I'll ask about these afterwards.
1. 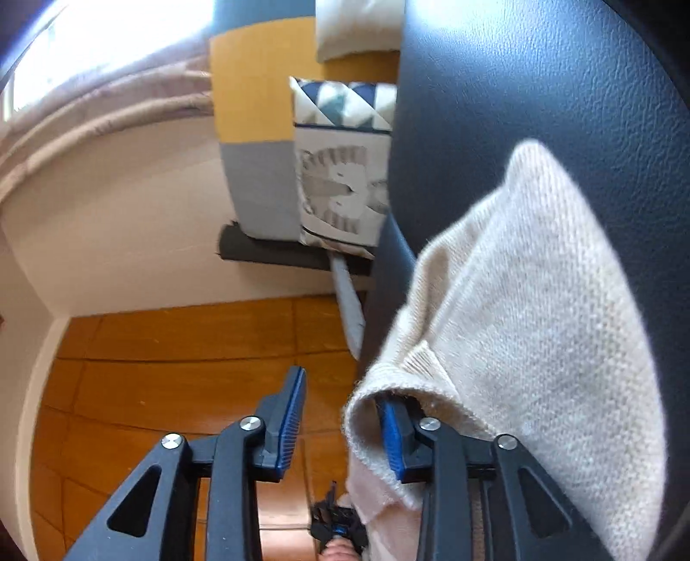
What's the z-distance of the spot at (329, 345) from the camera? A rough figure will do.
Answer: I'd estimate 125 centimeters.
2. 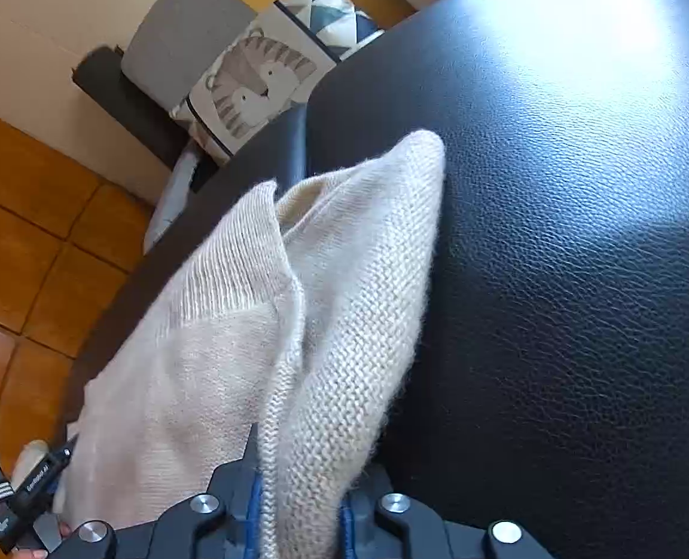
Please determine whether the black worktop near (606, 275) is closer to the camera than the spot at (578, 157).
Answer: Yep.
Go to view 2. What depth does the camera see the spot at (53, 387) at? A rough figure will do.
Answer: The depth is 73 centimeters.
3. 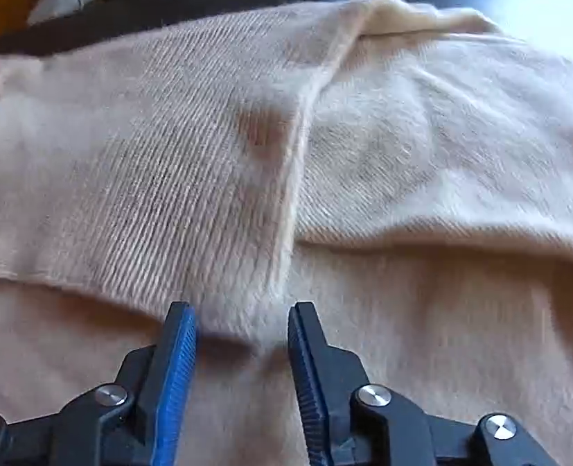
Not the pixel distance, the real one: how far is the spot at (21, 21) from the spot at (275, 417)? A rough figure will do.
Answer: Roughly 134 centimeters.
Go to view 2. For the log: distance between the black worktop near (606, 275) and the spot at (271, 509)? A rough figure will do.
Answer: About 12 centimeters apart.
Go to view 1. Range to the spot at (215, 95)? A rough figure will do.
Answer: About 55 centimeters.
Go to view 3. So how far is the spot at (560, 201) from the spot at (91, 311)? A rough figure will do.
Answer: 18 centimeters
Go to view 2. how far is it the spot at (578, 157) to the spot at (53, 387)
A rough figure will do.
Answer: It comes to 110 centimeters.
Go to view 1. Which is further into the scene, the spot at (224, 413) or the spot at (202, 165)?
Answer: The spot at (224, 413) is deeper.
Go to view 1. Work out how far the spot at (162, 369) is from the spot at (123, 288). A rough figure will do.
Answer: Somewhere around 56 centimeters.
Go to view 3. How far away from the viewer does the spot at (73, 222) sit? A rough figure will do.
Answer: About 16 centimeters.
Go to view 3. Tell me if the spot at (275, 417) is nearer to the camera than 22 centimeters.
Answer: Yep.
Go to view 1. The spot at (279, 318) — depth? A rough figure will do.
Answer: Roughly 134 centimeters from the viewpoint.
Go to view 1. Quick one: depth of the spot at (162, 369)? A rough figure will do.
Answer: I'd estimate 110 centimeters.
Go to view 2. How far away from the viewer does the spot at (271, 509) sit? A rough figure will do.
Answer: Close to 8 centimeters.
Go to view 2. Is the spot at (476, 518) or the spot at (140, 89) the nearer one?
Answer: Looks like the spot at (476, 518).
